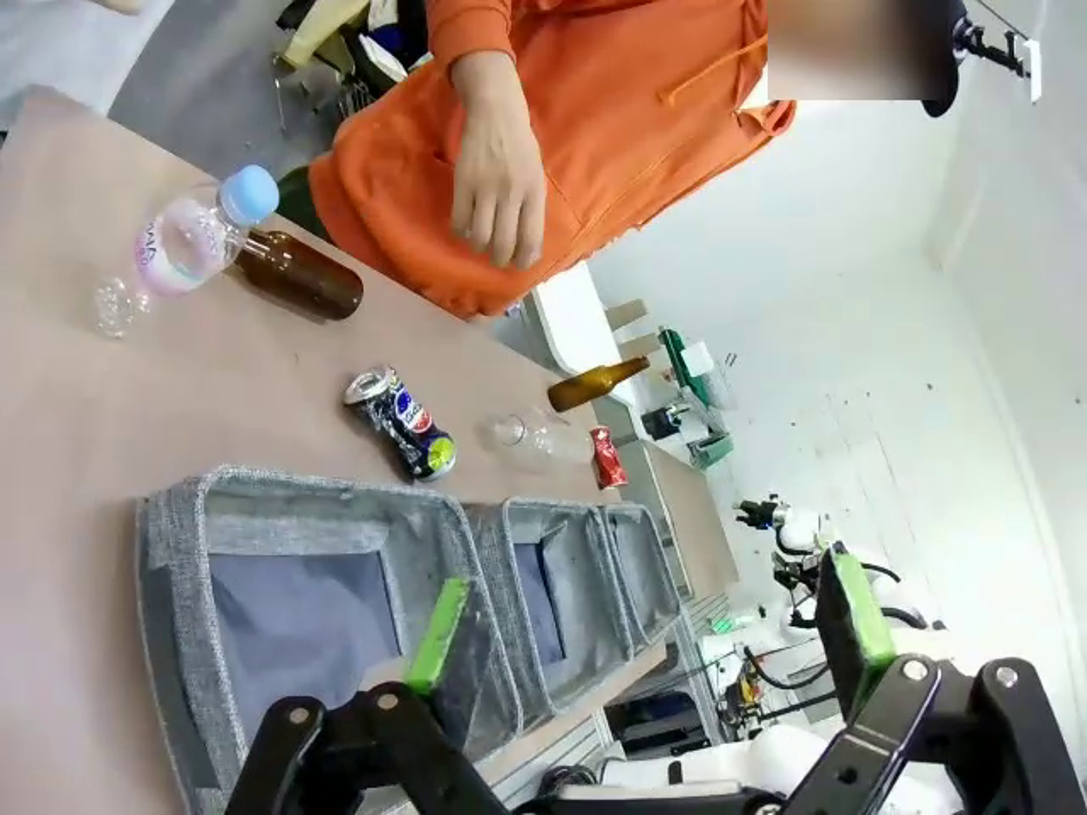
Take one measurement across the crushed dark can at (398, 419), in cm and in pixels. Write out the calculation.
True size ≈ 13.0 cm
Endpoints: (359, 376), (446, 472)
Size in the image = √((446 - 359)² + (472 - 376)²) = 130 px
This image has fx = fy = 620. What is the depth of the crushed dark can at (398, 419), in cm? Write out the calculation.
Depth = focal length × true size / size in the image = 620 × 13.0 / 130 = 62.0 cm
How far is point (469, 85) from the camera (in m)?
0.509
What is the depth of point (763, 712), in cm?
214.5
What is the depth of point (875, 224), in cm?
337.9
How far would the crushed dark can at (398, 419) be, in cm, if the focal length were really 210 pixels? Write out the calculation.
Depth = focal length × true size / size in the image = 210 × 13.0 / 130 = 21.0 cm
